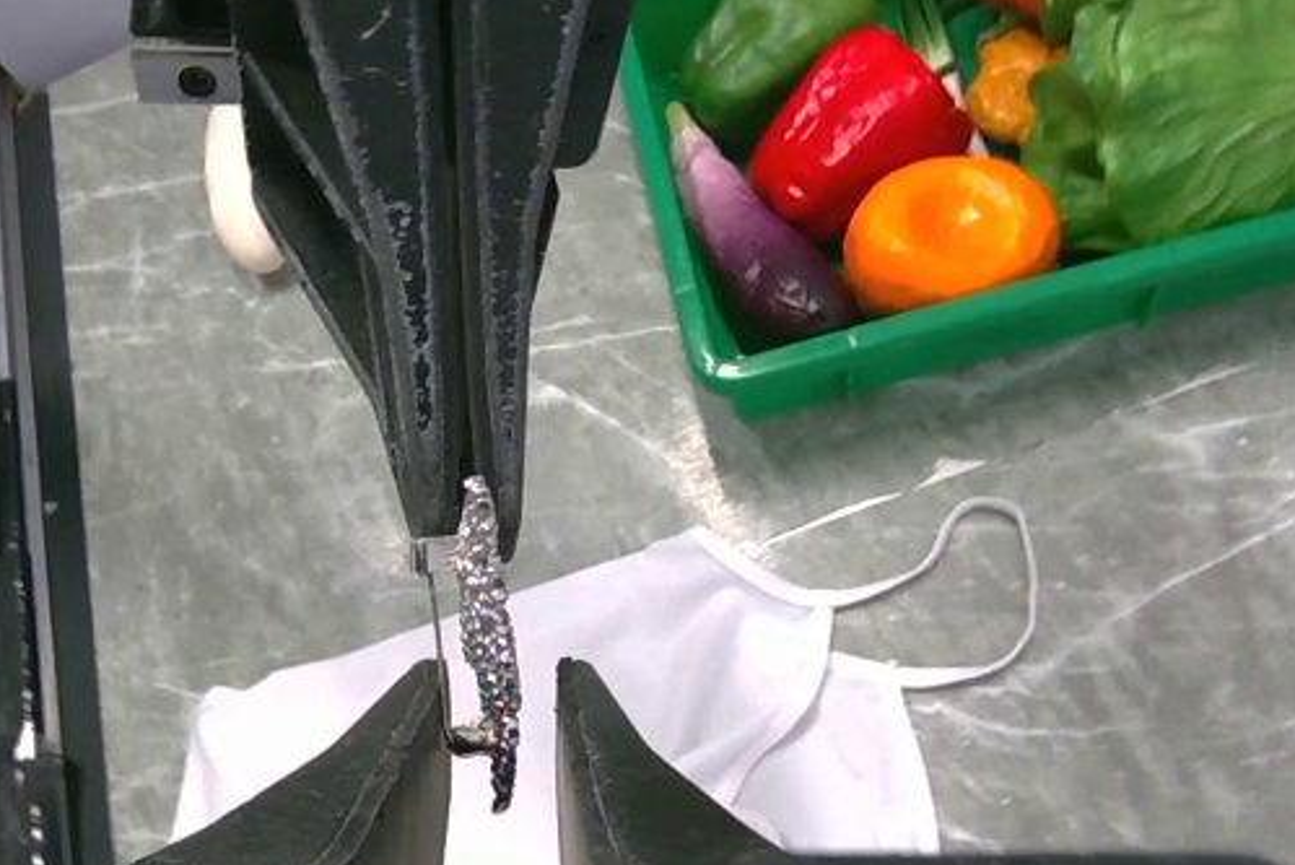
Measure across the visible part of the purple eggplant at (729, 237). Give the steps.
True size ≈ 3.4 cm
Edge pixels: (707, 255), (769, 208)
Apparent size = √((769 - 707)² + (255 - 208)²) = 78 px
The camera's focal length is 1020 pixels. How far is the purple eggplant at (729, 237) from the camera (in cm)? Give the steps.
Distance = focal length × true size / apparent size = 1020 × 3.4 / 78 = 44.5 cm
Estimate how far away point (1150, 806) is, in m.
0.373
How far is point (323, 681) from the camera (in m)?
0.471
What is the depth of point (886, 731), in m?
0.403
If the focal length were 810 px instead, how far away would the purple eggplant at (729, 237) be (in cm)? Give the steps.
Distance = focal length × true size / apparent size = 810 × 3.4 / 78 = 35.3 cm
